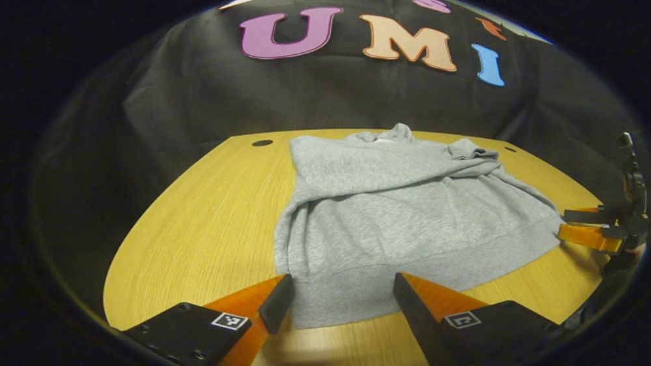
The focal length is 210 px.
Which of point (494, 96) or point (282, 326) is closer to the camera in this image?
point (282, 326)

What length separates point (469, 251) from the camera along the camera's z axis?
0.151 m

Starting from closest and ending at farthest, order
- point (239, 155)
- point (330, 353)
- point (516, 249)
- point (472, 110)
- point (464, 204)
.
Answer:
point (330, 353) → point (516, 249) → point (464, 204) → point (239, 155) → point (472, 110)

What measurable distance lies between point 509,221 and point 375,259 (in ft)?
0.627

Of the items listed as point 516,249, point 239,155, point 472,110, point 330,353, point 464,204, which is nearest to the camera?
point 330,353

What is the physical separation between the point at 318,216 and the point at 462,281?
0.153 meters

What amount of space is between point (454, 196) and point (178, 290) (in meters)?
0.331

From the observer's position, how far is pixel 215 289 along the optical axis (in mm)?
137

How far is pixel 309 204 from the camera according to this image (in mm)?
228

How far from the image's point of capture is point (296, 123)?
0.640 m

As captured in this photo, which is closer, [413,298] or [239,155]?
[413,298]

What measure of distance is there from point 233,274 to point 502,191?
36.0 cm

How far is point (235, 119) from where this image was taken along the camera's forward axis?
0.595 m

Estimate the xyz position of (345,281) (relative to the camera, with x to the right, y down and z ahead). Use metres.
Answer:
(0.013, 0.081, 0.136)

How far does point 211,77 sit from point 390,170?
59.8cm

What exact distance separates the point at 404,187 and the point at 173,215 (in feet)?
1.043

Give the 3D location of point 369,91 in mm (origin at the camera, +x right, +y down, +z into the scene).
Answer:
(135, -338, 607)

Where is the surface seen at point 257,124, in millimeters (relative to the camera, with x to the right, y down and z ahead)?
(-218, -215, 622)

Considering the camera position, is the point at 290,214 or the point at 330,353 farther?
the point at 290,214

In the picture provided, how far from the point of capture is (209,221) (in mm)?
223

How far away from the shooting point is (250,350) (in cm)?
5.8

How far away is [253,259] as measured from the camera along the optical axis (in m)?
0.172

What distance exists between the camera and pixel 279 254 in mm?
160
